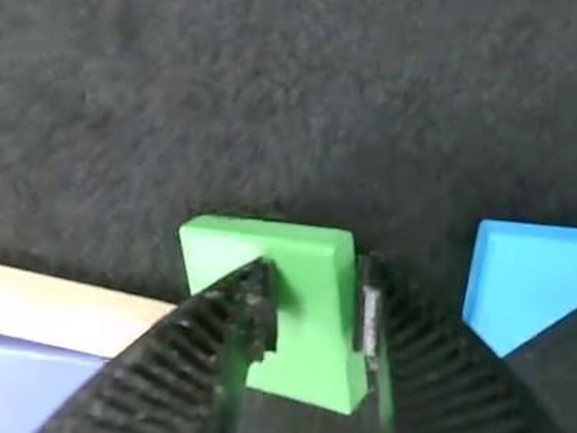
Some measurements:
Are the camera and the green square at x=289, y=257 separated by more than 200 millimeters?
no
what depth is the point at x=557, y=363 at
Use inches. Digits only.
6
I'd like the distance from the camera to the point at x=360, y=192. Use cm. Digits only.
13
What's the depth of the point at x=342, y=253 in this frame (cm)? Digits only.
12
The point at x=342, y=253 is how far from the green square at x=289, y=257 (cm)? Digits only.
1
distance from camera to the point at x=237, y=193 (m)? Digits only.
0.13
